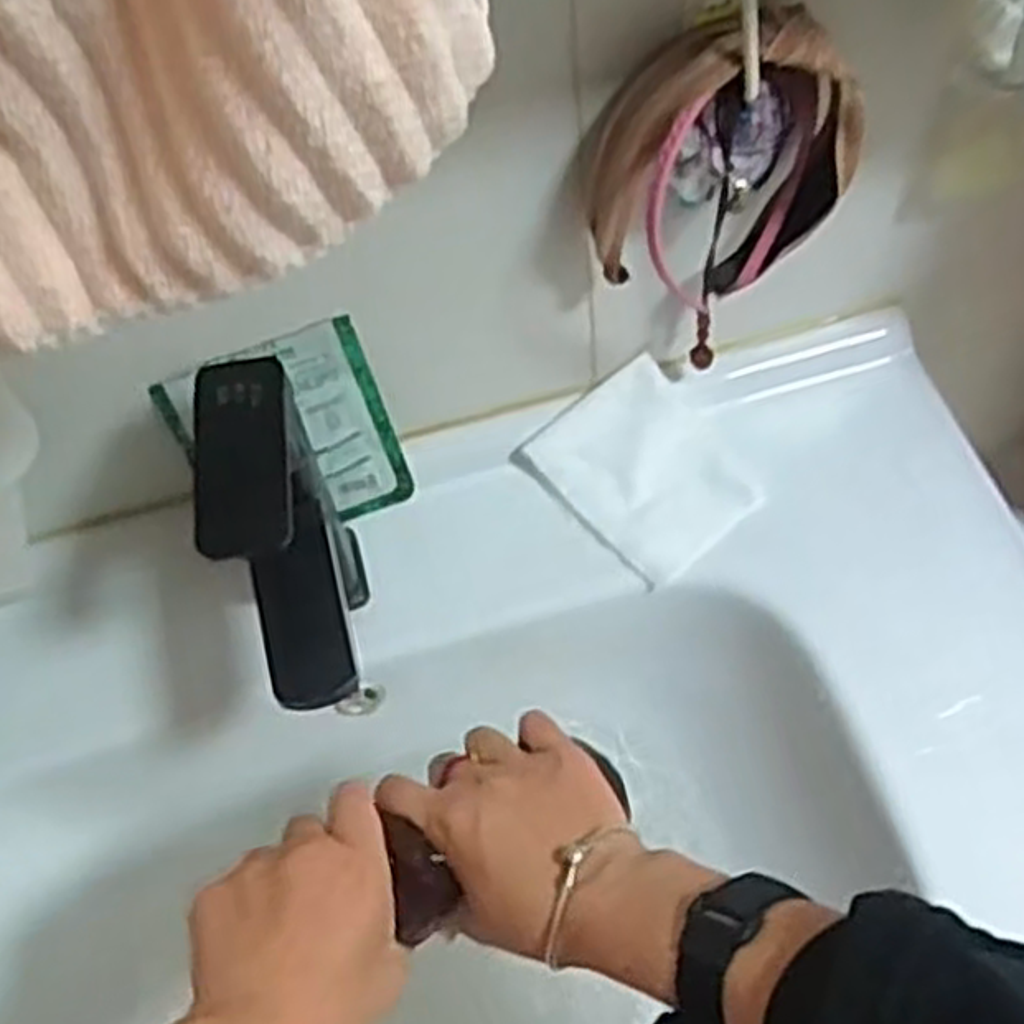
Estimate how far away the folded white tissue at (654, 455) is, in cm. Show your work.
Endpoints: (579, 398), (713, 548)
Real size ≈ 12.1 cm
Apparent size = √((713 - 579)² + (548 - 398)²) = 201 px
Focal length ≈ 1180 px
Distance = focal length · real size / apparent size = 1180 · 12.1 / 201 = 71.0 cm
